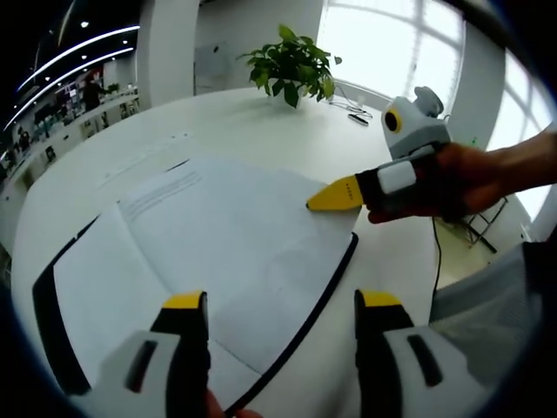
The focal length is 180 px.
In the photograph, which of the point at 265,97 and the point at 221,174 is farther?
the point at 265,97

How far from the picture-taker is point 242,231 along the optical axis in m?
0.202

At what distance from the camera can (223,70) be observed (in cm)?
225.2

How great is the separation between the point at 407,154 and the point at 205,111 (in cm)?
66.4

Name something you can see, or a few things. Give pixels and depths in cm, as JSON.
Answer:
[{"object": "pages", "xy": [252, 252], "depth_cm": 18.4}]

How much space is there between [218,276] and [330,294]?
11.4cm

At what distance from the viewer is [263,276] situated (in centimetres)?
16.6

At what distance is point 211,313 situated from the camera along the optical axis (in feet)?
0.436

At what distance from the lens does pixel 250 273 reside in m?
0.167

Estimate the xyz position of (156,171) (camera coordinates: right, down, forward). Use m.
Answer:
(-0.235, -0.072, 0.284)

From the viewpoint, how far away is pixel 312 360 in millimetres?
120

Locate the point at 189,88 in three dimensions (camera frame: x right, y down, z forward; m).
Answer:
(-1.425, -1.881, 2.142)

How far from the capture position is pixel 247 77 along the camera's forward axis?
222.6 cm

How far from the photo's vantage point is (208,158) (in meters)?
0.318

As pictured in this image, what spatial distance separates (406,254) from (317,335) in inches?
6.95

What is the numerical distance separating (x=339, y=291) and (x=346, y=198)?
100 millimetres

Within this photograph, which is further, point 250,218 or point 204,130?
point 204,130

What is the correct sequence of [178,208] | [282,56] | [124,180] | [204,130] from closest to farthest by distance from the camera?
1. [178,208]
2. [124,180]
3. [204,130]
4. [282,56]
